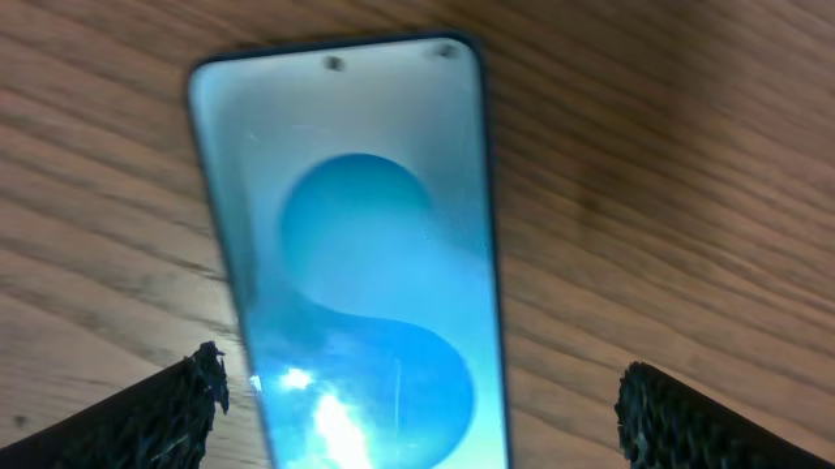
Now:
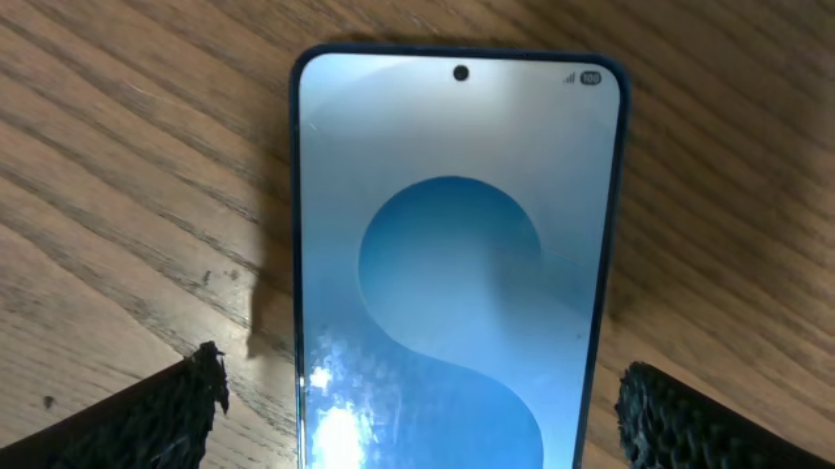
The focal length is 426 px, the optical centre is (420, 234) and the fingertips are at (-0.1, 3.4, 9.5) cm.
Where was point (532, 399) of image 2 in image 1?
[451, 335]
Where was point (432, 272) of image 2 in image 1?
[346, 242]
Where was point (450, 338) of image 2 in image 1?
[373, 297]
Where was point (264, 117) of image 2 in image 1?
[170, 128]
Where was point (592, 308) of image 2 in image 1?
[487, 250]
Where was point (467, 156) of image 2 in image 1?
[353, 134]
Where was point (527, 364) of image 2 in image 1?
[441, 307]
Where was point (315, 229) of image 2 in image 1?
[235, 221]
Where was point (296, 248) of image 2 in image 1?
[222, 240]
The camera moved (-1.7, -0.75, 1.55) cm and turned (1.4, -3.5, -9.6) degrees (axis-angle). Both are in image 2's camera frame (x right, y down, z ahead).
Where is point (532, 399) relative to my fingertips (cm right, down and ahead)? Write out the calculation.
Same point in image 1: (451, 335)
Lens distortion: small
Corrected for the turn = (451, 335) rotated by (-1.4, 3.5, 9.6) degrees = (459, 353)
Disparity in x = 459 - 532 = -73 px
Pixels from centre = 459 - 420 = 39 px
Depth = (focal length * move right - pixels from centre * move ahead) / disparity = (426 * (-1.7) - 39 * 1.55) / (-73) = (-724.2 - 60.45) / (-73) = -784.65 / (-73) = 10.7 cm
Right of the camera = (x - centre x) * depth / focal length = (532 - 420) * 10.7 / 426 = 2.8 cm
Down from the camera = (y - centre y) * depth / focal length = (399 - 234) * 10.7 / 426 = 4.1 cm
From the fingertips = (right, down, depth) - fingertips = (2.8, 4.1, 10.7) - (-0.1, 3.4, 9.5) = (2.9, 0.7, 1.2) cm
If I closed now, would that point be between the fingertips? maybe
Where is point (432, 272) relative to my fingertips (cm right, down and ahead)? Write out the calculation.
Same point in image 1: (346, 242)
Lens distortion: small
Corrected for the turn = (346, 242) rotated by (-1.4, 3.5, 9.6) degrees = (371, 242)
Disparity in x = 371 - 432 = -61 px
Pixels from centre = 371 - 420 = -49 px
Depth = (focal length * move right - pixels from centre * move ahead) / disparity = (426 * (-1.7) - (-49) * 1.55) / (-61) = (-724.2 - (-75.95)) / (-61) = -648.25 / (-61) = 10.6 cm
Right of the camera = (x - centre x) * depth / focal length = (432 - 420) * 10.6 / 426 = 0.3 cm
Down from the camera = (y - centre y) * depth / focal length = (272 - 234) * 10.6 / 426 = 0.9 cm
From the fingertips = (right, down, depth) - fingertips = (0.3, 0.9, 10.6) - (-0.1, 3.4, 9.5) = (0.4, -2.5, 1.1) cm
If I closed now, would that point be between the fingertips? no
